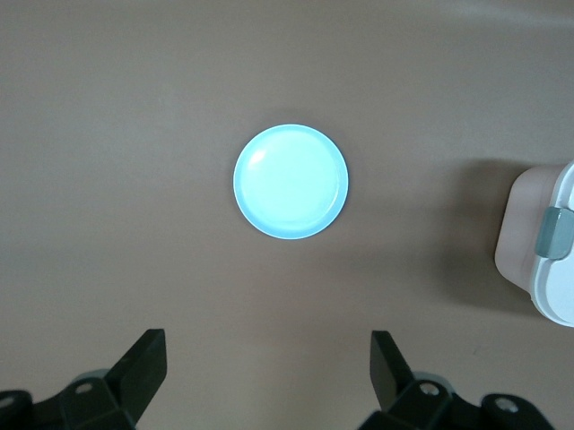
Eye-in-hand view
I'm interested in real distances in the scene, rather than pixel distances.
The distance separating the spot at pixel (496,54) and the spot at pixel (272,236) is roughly 46.7 cm.
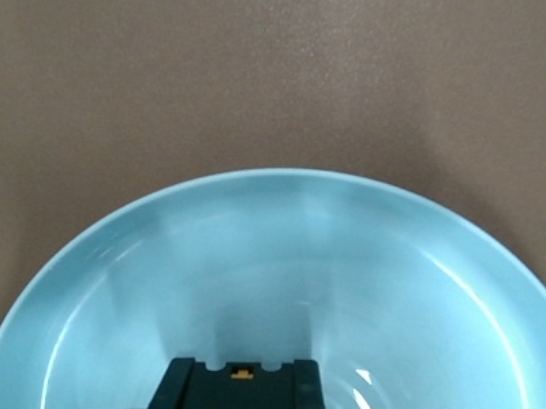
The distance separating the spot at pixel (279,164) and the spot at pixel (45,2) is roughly 8.3 cm.
